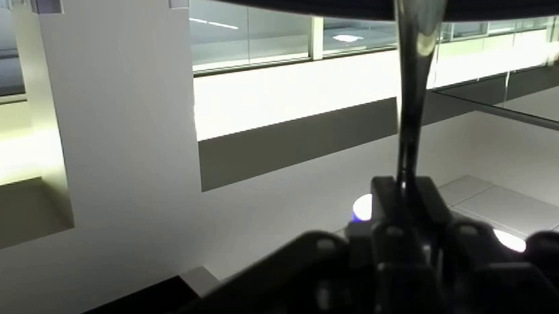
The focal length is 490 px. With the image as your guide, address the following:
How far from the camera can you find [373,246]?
0.122m

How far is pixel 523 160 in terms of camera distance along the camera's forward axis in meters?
3.402

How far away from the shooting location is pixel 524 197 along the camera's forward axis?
11.025 feet

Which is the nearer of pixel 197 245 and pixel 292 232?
pixel 197 245

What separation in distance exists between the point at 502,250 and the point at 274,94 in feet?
12.348

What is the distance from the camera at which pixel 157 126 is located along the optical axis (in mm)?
2105

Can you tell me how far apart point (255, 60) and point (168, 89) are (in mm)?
2287

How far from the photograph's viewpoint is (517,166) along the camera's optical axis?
3.446 meters

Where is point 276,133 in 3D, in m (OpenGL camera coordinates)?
(-0.015, 0.151, -3.114)

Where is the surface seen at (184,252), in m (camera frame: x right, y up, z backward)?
(-0.445, -0.449, -2.363)

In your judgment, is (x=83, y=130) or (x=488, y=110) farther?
(x=488, y=110)

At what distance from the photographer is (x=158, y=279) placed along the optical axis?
2309 mm

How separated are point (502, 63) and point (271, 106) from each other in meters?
1.854

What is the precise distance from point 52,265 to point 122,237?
280 mm

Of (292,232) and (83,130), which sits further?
(292,232)

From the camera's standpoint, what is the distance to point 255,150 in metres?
2.826

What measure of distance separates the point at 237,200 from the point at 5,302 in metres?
1.039

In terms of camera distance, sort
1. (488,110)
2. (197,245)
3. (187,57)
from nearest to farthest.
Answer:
(187,57), (197,245), (488,110)

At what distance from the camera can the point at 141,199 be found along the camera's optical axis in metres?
2.152

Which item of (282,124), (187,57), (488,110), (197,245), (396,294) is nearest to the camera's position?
(396,294)

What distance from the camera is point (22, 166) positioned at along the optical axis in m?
2.590

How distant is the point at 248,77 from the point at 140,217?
79.89 inches

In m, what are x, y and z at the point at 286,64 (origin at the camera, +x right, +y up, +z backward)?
(0.061, 0.800, -4.264)
